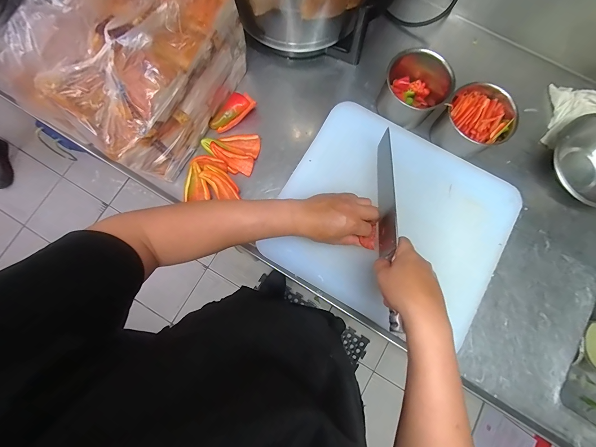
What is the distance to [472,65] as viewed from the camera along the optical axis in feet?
1.984

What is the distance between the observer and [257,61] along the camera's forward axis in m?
0.592

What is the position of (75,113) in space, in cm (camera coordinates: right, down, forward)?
(-32.3, -16.0, 40.1)

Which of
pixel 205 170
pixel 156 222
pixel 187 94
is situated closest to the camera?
pixel 156 222

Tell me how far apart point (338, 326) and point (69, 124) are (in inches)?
43.49

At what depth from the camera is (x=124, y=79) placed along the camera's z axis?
400mm

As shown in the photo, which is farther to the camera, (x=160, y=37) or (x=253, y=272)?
(x=253, y=272)

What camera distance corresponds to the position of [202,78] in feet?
1.502

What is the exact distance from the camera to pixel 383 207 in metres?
0.516

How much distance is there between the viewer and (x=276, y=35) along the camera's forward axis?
0.579m

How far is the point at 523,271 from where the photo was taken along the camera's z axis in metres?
0.513

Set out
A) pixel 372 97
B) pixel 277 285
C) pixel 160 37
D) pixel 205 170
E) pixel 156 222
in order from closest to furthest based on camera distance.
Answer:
pixel 156 222, pixel 160 37, pixel 205 170, pixel 372 97, pixel 277 285

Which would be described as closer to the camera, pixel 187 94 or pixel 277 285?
pixel 187 94

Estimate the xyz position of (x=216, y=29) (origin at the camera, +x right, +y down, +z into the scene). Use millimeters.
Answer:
(-129, -308, 439)

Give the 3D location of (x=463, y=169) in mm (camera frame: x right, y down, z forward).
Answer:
(312, -101, 520)

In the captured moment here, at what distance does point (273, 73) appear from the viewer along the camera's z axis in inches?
23.32

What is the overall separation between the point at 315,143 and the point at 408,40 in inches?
13.99

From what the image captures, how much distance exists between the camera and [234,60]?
1.721 feet

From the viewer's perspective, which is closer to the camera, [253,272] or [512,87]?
[512,87]

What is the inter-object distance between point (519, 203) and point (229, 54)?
594mm

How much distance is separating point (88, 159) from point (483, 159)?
1.664m

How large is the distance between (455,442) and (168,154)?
547 mm

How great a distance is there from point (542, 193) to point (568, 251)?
0.387 feet
